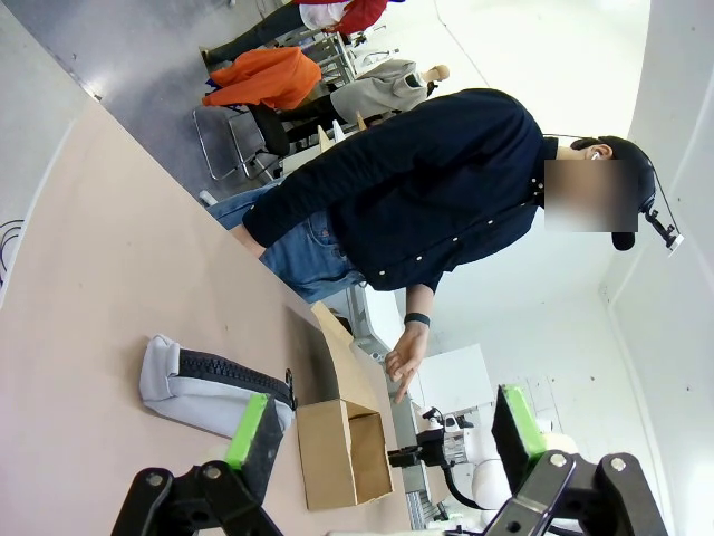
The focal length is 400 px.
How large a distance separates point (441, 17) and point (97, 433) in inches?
104.22

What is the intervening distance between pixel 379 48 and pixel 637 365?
10.746 ft

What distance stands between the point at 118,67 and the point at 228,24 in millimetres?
1842

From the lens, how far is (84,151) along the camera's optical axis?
355mm

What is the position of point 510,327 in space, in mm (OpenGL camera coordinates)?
(1396, -491, -3504)

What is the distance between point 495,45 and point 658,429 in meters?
3.224

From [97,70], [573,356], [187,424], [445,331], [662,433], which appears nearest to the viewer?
[187,424]

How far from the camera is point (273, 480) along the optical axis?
529 mm

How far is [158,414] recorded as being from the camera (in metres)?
0.370

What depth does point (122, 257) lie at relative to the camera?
0.387 m

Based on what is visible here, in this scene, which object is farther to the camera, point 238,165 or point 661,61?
point 238,165

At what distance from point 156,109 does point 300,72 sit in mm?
829

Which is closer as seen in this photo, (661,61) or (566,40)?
(661,61)

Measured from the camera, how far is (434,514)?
2070mm

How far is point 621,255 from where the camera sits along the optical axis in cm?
270.5

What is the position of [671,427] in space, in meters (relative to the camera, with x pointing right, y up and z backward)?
(2.436, -1.189, -2.300)

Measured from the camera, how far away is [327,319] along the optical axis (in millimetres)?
794

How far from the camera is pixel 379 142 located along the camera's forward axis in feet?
2.395

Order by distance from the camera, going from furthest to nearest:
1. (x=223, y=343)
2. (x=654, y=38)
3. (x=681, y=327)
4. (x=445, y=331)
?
(x=445, y=331)
(x=681, y=327)
(x=654, y=38)
(x=223, y=343)

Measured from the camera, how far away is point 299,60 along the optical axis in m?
2.037

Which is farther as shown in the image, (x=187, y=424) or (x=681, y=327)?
(x=681, y=327)

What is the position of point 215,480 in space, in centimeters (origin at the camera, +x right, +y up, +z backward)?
(-3.7, -5.4, -9.1)

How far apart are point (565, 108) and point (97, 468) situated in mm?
3130
